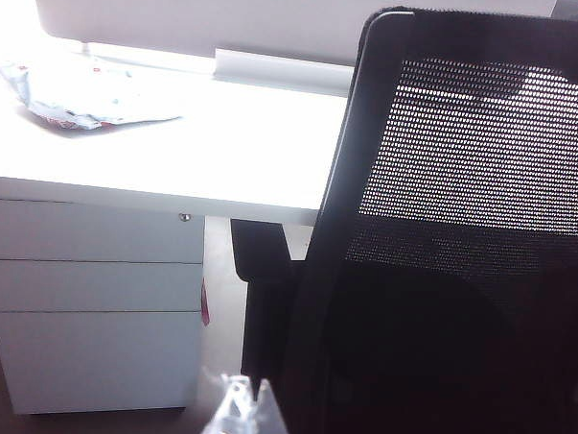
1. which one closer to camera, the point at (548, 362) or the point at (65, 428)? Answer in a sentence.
Looking at the point at (548, 362) and the point at (65, 428), the camera sits closer to the point at (548, 362).
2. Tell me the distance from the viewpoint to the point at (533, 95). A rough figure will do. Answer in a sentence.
The distance from the camera to the point at (533, 95) is 36 cm.
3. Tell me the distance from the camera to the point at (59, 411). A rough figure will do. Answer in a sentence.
The range from the camera to the point at (59, 411) is 108 cm.
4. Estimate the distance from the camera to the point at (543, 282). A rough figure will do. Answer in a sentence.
Seen from the camera, the point at (543, 282) lies at a depth of 52 cm.
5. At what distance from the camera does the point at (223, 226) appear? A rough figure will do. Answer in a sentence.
The estimated depth of the point at (223, 226) from the camera is 203 cm.
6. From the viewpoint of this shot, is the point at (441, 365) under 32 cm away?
nope
